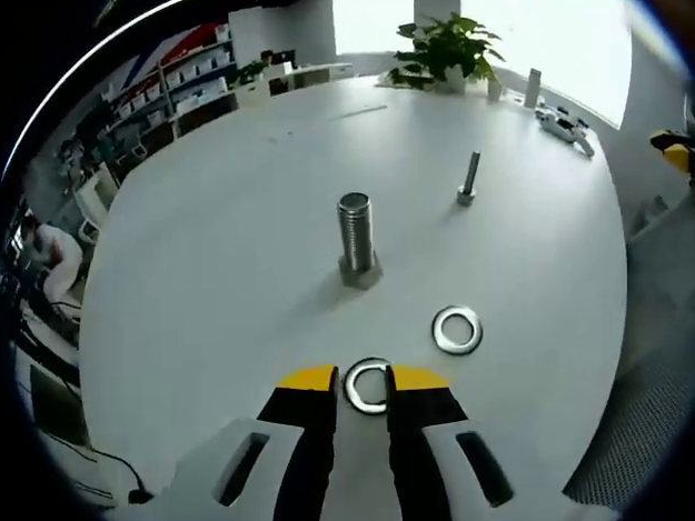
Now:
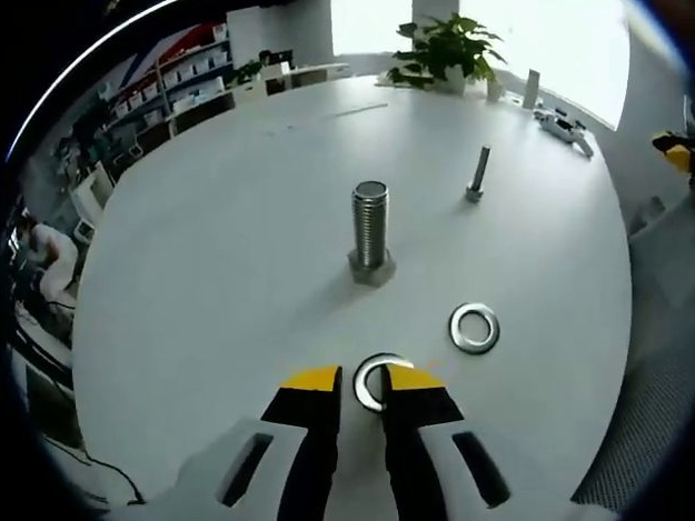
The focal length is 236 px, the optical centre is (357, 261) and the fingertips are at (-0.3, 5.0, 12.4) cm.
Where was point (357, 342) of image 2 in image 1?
[346, 344]
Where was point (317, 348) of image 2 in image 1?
[309, 349]
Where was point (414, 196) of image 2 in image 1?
[408, 199]
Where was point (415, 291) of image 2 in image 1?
[400, 295]
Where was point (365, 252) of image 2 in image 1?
[352, 258]
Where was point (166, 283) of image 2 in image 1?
[170, 288]
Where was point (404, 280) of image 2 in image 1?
[389, 284]
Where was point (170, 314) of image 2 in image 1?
[175, 319]
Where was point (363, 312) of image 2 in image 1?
[350, 315]
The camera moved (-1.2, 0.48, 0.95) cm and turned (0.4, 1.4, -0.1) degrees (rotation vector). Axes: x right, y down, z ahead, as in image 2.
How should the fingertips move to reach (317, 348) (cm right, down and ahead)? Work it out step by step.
In image 1: (309, 349)
Lens distortion: too large to triangulate
Depth by eye: about 13.3 cm
Right of the camera: about -2.4 cm
Down from the camera: about 5.2 cm
From the fingertips = (right, down, depth) - fingertips = (-2.4, 5.2, 13.3) - (-0.3, 5.0, 12.4) = (-2.1, 0.2, 0.9) cm
Would the fingertips close on that exact spot? maybe
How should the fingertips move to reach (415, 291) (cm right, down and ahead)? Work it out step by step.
In image 1: (400, 295)
Lens distortion: small
Without the rotation = (400, 295) rotated by (-0.4, -1.4, 0.1) degrees = (394, 297)
Parallax in x = 394 - 415 = -21 px
Pixels from centre = 394 - 357 = 37 px
Depth = (focal length * move right - pixels from centre * move ahead) / parallax = (236 * (-1.2) - 37 * 0.95) / (-21) = (-283.2 - 35.15) / (-21) = -318.35 / (-21) = 15.2 cm
Right of the camera = (x - centre x) * depth / focal length = (415 - 357) * 15.2 / 236 = 3.7 cm
Down from the camera = (y - centre y) * depth / focal length = (291 - 261) * 15.2 / 236 = 1.9 cm
From the fingertips = (right, down, depth) - fingertips = (3.7, 1.9, 15.2) - (-0.3, 5.0, 12.4) = (4.0, -3.1, 2.8) cm
Would the fingertips close on that exact spot? no
